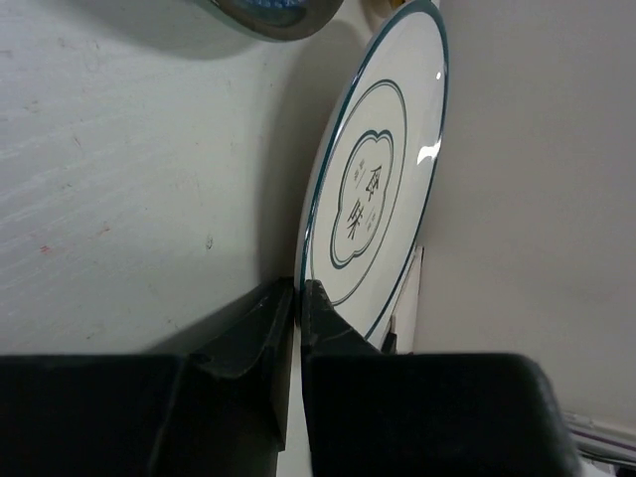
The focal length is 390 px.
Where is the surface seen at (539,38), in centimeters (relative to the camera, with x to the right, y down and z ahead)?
(25.0, -23.5, 43.9)

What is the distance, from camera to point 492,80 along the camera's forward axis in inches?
18.68

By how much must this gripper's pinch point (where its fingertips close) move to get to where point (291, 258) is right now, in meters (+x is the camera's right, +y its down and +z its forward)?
(-0.006, -0.010, 0.011)

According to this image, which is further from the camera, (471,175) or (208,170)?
(471,175)

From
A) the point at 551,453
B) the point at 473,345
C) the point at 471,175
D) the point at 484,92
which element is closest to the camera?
the point at 551,453

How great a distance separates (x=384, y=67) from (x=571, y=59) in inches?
15.54

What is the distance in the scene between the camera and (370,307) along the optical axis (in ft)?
0.843

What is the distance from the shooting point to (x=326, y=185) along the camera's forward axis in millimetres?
155

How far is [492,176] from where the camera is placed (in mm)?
525

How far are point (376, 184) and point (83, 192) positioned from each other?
0.520 feet

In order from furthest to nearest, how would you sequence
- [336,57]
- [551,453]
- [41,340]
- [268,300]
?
[336,57] → [268,300] → [41,340] → [551,453]

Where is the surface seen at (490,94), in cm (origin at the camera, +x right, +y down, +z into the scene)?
(21.2, -18.6, 48.1)

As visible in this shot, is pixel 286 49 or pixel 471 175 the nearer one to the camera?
pixel 286 49

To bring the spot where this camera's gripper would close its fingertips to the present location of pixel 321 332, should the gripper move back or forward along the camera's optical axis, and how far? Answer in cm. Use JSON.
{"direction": "back", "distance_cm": 5.9}

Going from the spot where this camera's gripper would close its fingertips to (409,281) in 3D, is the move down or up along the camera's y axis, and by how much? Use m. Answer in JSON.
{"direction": "down", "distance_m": 0.035}

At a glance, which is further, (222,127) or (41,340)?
(222,127)

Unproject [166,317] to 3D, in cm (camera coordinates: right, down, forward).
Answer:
(-3.8, 1.8, 9.6)

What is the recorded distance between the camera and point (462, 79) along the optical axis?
48.6 centimetres

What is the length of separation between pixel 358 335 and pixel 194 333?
0.047 m

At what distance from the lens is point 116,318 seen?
0.267 ft

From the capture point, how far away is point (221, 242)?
0.113 metres

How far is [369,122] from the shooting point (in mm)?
176

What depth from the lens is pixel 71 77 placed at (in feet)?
0.212

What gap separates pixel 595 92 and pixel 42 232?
0.551 m

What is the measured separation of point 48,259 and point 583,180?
0.571 m

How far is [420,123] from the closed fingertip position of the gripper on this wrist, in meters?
0.144
